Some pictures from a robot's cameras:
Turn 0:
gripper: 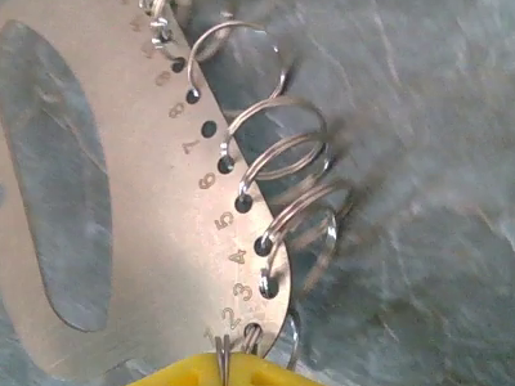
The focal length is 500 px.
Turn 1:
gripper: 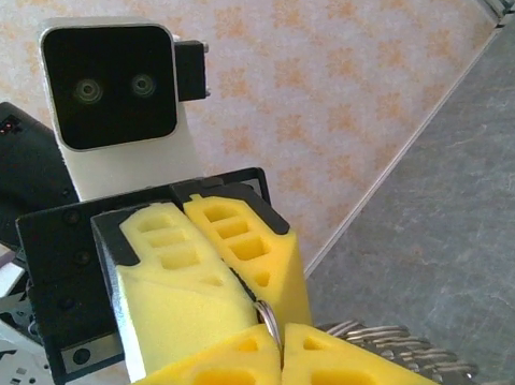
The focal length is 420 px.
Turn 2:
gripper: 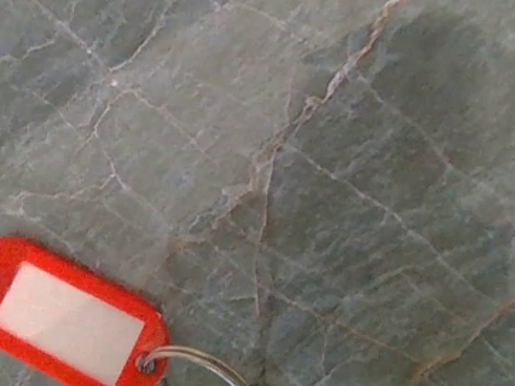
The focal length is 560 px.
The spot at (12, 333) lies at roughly 0.110 metres from the camera.
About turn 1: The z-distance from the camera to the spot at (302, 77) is 0.705 metres.
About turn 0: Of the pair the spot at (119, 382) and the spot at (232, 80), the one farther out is the spot at (119, 382).
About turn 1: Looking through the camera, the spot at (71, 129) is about 0.149 metres away.
